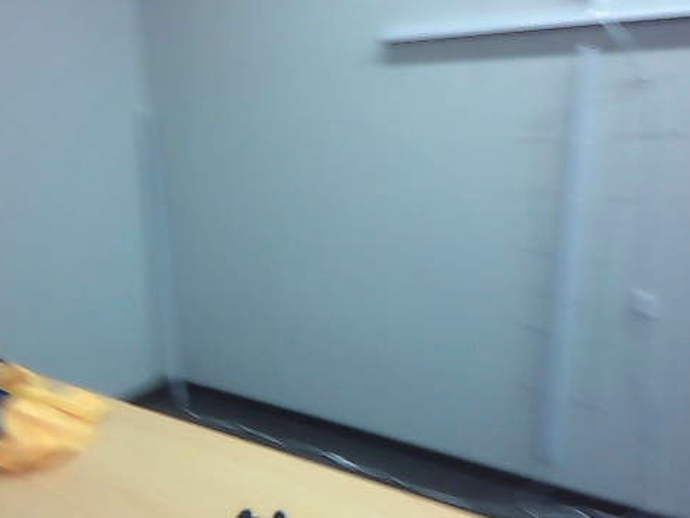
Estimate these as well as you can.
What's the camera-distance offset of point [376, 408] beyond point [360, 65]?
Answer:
About 32 centimetres.
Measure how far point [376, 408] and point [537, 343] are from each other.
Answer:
About 65 centimetres.
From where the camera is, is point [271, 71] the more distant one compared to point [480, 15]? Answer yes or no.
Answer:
Yes.
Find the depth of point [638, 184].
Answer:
About 171 centimetres.
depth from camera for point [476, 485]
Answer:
About 213 centimetres.
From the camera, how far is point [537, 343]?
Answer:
About 196 centimetres.
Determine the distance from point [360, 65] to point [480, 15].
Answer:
About 38 centimetres.
